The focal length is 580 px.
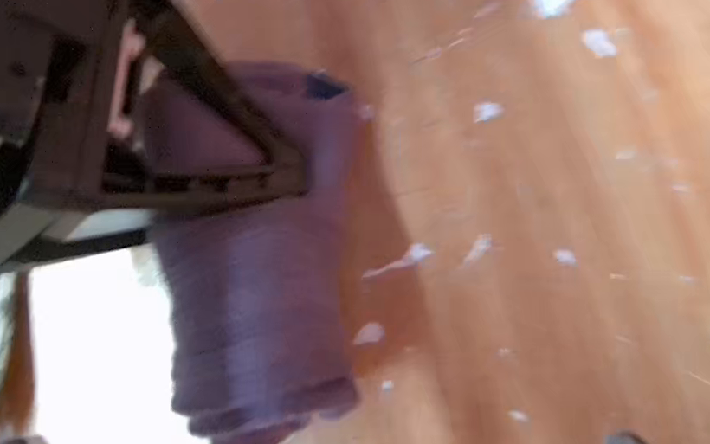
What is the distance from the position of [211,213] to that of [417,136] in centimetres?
7.9

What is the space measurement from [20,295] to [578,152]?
0.205 m

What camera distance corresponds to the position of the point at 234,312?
15.8 cm

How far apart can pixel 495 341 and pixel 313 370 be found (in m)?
0.064

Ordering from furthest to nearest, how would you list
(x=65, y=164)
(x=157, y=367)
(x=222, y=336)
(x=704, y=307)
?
(x=157, y=367) → (x=704, y=307) → (x=222, y=336) → (x=65, y=164)

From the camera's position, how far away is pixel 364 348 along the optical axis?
0.646 ft

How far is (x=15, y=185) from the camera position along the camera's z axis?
0.121 meters

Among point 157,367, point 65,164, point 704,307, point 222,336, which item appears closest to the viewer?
point 65,164

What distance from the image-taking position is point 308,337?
161 millimetres

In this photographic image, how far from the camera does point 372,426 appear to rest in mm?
194

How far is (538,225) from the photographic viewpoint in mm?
194

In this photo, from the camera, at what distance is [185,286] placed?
162mm

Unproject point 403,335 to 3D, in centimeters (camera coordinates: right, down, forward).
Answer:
(1.5, 3.3, 19.6)

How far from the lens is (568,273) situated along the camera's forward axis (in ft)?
0.627

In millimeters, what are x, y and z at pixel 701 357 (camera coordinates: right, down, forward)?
(101, 35, 184)

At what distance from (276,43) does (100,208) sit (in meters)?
0.113

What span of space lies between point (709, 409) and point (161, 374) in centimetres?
16.9

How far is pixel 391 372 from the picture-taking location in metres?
0.195

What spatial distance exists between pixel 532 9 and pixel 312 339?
130mm

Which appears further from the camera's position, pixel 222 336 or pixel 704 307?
pixel 704 307

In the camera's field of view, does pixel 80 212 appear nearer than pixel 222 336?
Yes

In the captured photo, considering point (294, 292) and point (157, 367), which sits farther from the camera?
point (157, 367)

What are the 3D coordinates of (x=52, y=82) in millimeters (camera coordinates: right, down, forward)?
(-62, -27, 114)
